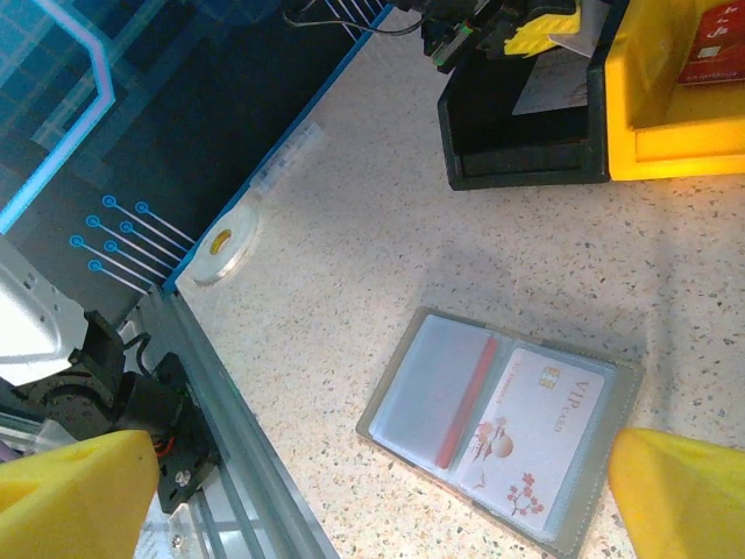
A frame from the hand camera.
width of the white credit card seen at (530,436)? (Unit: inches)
I'd put it at 2.1 inches.
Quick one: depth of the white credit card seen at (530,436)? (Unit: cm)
Roughly 24.5 centimeters from the viewpoint.
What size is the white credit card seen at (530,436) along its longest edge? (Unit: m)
0.087 meters end to end.
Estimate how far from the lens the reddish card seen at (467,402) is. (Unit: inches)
10.9 inches, roughly.
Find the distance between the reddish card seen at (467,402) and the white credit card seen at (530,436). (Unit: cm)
Looks like 4.3 centimeters.
